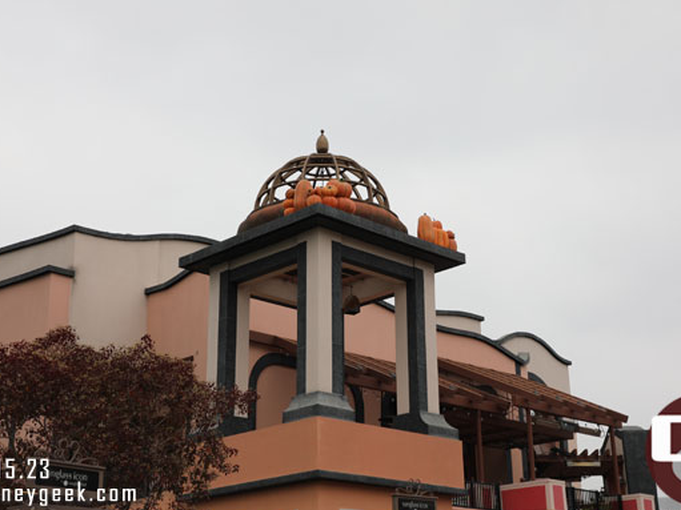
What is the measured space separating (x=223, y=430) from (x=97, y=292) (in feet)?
25.0

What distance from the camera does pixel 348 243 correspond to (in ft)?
62.7

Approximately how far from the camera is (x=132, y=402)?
605 inches

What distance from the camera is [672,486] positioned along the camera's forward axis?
1157 inches

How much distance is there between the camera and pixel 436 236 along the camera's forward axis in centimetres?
2077

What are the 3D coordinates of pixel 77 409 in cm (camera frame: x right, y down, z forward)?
(-402, 237, 1462)

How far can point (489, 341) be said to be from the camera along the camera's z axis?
32.8 metres

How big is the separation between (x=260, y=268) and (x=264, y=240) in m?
0.67

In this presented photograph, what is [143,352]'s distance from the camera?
15.9 metres

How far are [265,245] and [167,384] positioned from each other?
15.6 feet

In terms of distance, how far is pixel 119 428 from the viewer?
14.9 metres

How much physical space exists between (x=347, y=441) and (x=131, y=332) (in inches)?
404

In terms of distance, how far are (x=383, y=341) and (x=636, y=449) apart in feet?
27.7

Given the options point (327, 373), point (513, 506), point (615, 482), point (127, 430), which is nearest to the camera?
point (127, 430)

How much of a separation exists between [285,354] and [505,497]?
6438mm

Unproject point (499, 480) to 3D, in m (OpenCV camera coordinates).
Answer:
(5.25, 7.45, 31.24)

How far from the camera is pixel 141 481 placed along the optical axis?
15367 mm

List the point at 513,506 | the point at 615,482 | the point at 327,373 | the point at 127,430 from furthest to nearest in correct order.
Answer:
1. the point at 615,482
2. the point at 513,506
3. the point at 327,373
4. the point at 127,430

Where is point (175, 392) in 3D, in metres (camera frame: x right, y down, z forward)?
(-2.73, 2.27, 15.76)

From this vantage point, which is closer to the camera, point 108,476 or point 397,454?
point 108,476

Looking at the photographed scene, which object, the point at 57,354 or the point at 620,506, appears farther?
the point at 620,506

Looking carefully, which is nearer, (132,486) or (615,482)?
(132,486)

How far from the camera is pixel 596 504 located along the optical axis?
25559 mm
